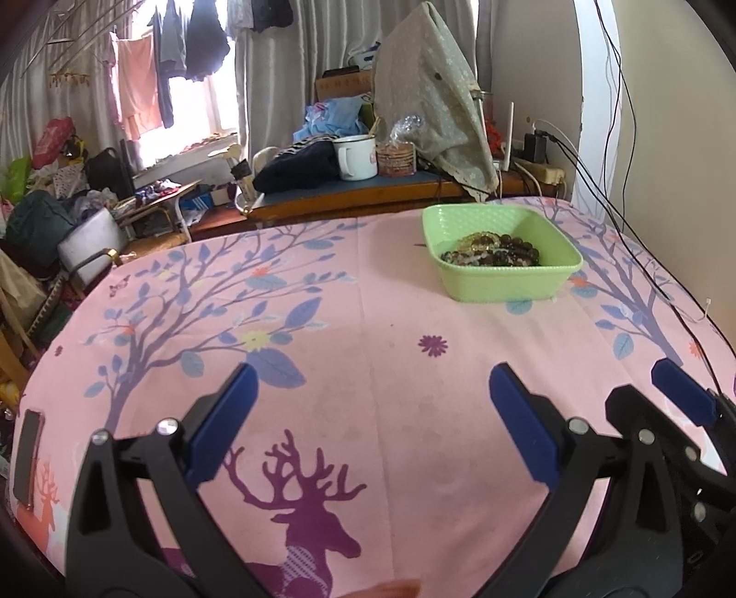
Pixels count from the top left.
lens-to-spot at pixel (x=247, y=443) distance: 18 cm
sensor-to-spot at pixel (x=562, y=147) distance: 46 cm
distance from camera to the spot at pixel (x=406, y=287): 32 cm
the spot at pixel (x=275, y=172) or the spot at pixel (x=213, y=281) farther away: the spot at pixel (x=275, y=172)
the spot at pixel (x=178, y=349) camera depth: 26 cm
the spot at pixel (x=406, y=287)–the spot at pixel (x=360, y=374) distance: 13 cm
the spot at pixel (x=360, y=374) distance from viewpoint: 23 cm
